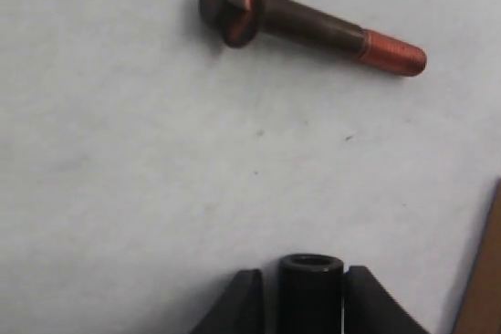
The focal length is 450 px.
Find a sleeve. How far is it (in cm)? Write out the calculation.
Pixel: (308, 332)
Opposite edges: (275, 325), (340, 327)
Apparent size = √((340 − 275)² + (327 − 325)²) = 65 px
Actual size ≈ 1.6 cm
Distance = focal length × actual size ÷ apparent size = 450 × 1.6 ÷ 65 = 11.1 cm
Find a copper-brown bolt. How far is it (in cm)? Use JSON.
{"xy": [306, 24], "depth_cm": 11.0}
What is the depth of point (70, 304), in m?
0.10
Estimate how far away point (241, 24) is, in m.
0.10
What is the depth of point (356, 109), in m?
0.12
